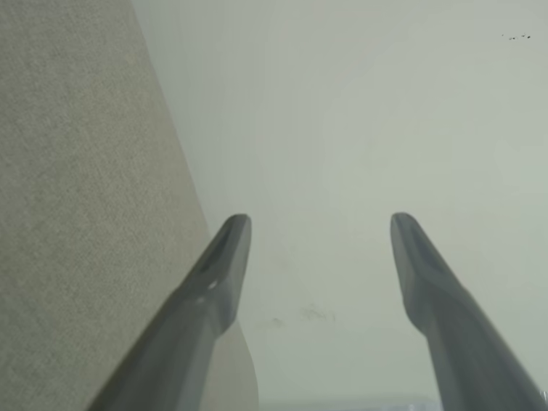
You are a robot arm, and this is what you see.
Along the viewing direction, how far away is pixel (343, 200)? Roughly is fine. The camera sees pixel (343, 200) at a depth of 28 in.
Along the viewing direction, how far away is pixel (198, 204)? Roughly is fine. The camera sees pixel (198, 204) at a depth of 18 in.
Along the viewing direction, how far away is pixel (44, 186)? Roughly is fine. The camera sees pixel (44, 186) at a depth of 9 in.
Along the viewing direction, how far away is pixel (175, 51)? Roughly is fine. The camera sees pixel (175, 51) at a depth of 22 in.
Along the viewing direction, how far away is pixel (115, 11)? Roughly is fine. The camera sees pixel (115, 11) at a depth of 12 in.
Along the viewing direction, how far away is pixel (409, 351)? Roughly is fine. The camera sees pixel (409, 351) at a depth of 38 in.
